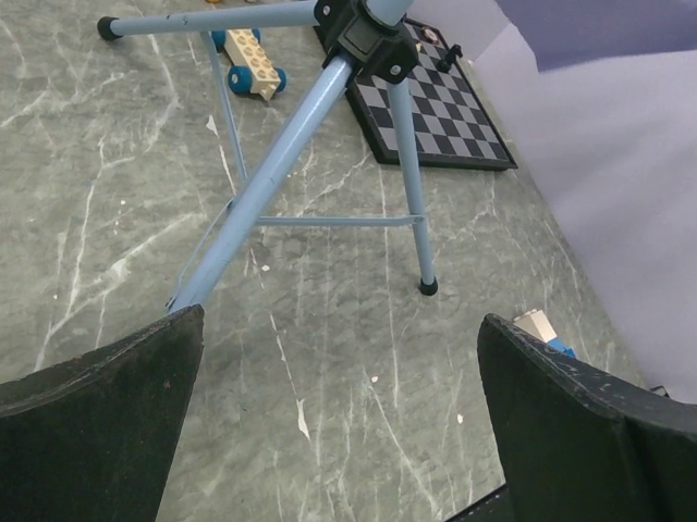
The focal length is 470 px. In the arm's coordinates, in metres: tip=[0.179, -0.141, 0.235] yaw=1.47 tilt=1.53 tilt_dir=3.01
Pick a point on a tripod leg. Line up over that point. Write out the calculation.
Tripod leg: at (400, 98)
Spot straight below the gripper: (147, 461)
Offset right in the picture ~ 0.046 m
Offset up in the picture ~ 0.178 m
Picture right, in the arm's axes = (cos(yaw), sin(yaw)) = (cos(1.47), sin(1.47)) = (0.101, 0.995)
Picture up, in the arm's axes = (-sin(yaw), cos(yaw)) = (-0.995, 0.101)
Move = offset right * picture right + offset up * picture up = 0.046 * (0.101, 0.995) + 0.178 * (-0.995, 0.101) = (-0.172, 0.064) m
Goal = tip + move = (0.179, -0.141) + (-0.172, 0.064) = (0.007, -0.077) m
Length of the move = sqrt((-0.172)**2 + 0.064**2) = 0.184 m
Lined up already (within 0.02 m)? 0.184 >= 0.02, so no
